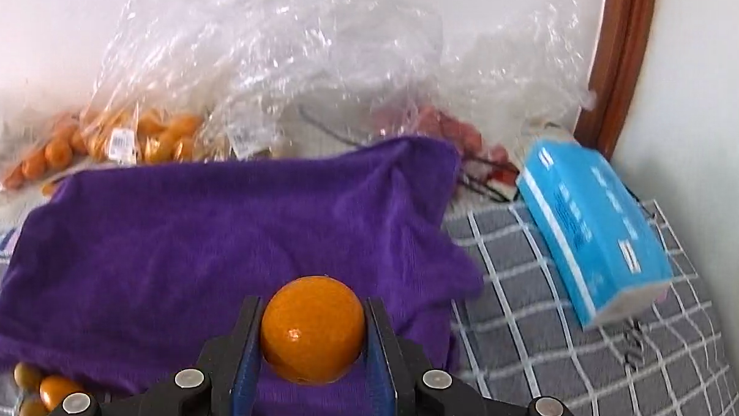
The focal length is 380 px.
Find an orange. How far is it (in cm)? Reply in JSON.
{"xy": [314, 318], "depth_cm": 9.9}
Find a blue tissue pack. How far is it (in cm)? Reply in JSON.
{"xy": [613, 266], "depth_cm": 19.3}
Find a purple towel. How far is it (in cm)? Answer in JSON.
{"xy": [138, 266], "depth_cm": 29.1}
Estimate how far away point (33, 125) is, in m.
0.36
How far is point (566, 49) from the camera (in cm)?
30.7
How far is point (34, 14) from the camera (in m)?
0.37
